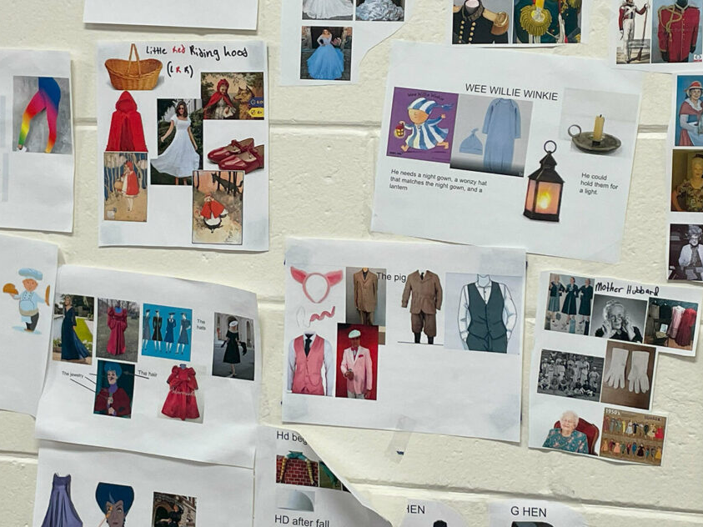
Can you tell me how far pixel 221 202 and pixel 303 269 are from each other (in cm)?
14

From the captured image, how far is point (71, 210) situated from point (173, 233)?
0.46 ft

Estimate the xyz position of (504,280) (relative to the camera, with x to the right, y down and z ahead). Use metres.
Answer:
(0.19, 0.02, 0.88)

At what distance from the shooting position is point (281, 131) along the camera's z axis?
0.89 m

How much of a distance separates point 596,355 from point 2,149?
0.81m

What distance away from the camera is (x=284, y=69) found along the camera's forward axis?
88 cm

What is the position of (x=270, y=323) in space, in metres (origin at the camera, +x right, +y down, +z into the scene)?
(-0.11, 0.08, 0.92)

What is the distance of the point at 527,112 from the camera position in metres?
0.85

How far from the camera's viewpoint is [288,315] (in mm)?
916

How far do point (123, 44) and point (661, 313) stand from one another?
29.4 inches

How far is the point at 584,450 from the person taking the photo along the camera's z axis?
2.92ft

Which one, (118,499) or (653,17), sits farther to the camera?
(118,499)

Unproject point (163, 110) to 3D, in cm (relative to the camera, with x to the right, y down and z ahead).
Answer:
(-24, -19, 90)

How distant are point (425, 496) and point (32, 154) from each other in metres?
0.68

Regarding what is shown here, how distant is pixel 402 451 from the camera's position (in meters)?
0.92

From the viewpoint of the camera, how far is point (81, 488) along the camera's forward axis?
97 cm

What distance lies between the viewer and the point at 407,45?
862 mm

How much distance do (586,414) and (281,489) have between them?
407 millimetres

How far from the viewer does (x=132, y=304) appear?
940mm
